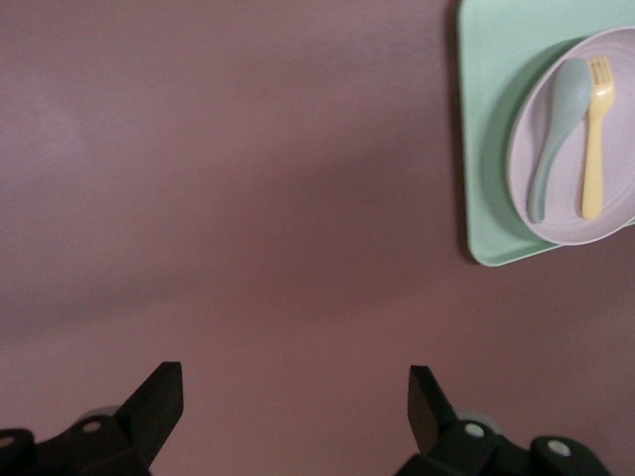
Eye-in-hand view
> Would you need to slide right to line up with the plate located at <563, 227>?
Yep.
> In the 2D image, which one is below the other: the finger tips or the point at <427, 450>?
The point at <427, 450>.
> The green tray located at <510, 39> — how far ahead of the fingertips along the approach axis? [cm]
18.2 cm.
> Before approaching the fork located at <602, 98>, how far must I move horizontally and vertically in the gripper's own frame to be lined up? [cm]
26.6 cm to the right, then 17.6 cm up.
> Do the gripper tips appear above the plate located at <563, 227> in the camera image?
Nope.
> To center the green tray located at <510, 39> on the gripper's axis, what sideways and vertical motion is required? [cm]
17.2 cm to the right, then 22.1 cm up.
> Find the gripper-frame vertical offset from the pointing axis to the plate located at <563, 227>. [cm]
5.7 cm up.
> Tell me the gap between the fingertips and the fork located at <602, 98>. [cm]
37.5 cm.
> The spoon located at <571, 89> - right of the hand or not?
Yep.
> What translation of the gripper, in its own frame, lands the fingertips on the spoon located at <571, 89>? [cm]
22.7 cm to the right, then 17.9 cm up, then 18.2 cm forward.
